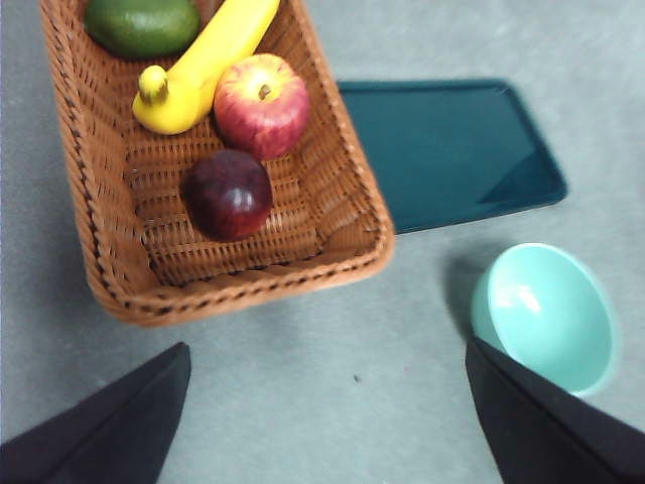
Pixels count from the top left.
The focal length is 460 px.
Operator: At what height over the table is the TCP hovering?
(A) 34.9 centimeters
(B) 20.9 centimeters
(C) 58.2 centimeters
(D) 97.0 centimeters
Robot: B
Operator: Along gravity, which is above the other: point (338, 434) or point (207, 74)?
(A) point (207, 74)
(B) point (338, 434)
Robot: A
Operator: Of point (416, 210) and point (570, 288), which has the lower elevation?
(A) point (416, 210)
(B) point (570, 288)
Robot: A
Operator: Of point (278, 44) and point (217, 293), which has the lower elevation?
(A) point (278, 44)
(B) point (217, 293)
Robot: A
